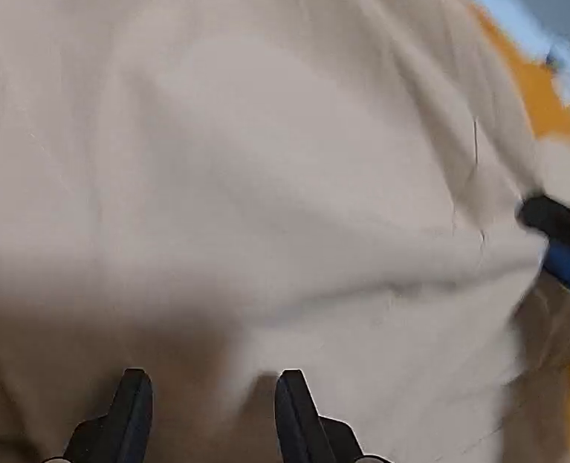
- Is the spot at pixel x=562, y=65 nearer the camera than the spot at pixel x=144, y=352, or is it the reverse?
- the spot at pixel x=144, y=352
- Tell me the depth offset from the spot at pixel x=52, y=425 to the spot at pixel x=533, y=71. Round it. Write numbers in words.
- twenty-six centimetres
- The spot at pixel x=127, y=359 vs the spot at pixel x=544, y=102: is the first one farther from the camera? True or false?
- false
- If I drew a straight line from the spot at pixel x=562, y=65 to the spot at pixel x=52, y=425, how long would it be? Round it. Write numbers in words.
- fifty-seven centimetres
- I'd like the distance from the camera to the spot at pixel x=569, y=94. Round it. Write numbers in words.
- forty-two centimetres
